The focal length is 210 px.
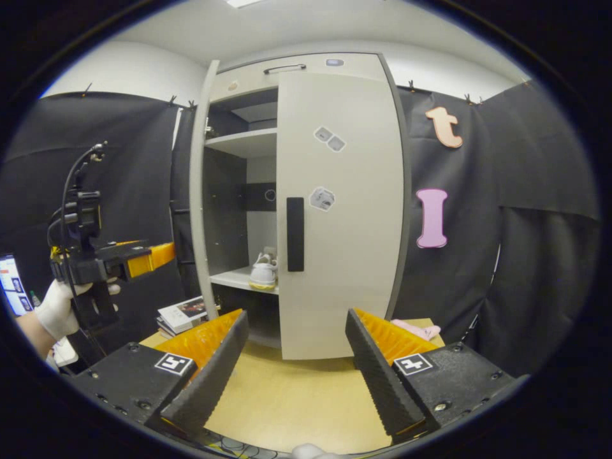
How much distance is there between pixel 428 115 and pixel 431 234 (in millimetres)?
739

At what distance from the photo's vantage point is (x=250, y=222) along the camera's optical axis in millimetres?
781

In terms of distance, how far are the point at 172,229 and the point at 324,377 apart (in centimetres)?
109.4

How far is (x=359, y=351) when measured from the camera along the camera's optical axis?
4.11 inches

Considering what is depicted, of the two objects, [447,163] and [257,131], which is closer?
[257,131]

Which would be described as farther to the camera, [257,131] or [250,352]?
[250,352]

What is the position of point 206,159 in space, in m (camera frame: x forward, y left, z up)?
(0.488, 0.274, 0.226)

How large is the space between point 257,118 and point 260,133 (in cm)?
30.7

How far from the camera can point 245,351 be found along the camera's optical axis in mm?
580

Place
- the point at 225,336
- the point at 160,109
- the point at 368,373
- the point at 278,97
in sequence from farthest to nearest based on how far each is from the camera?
the point at 160,109 > the point at 278,97 > the point at 225,336 > the point at 368,373

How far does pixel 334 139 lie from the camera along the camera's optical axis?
0.35 m

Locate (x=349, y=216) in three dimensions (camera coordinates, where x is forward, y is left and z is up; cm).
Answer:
(37.7, -8.2, 2.8)

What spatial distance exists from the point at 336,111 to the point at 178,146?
1047mm

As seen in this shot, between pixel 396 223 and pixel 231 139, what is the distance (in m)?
0.46

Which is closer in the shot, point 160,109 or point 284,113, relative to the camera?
point 284,113

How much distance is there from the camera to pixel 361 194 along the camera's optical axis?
1.210 feet

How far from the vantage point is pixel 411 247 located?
0.91m

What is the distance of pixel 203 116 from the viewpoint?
42.3 cm

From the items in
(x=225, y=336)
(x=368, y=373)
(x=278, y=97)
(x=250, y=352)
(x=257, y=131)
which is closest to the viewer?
(x=368, y=373)

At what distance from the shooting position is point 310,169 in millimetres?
360

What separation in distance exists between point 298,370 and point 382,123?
2.601 ft

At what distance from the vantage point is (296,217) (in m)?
0.36

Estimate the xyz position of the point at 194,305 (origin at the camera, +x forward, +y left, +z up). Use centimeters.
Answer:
(66.4, 43.8, -33.8)
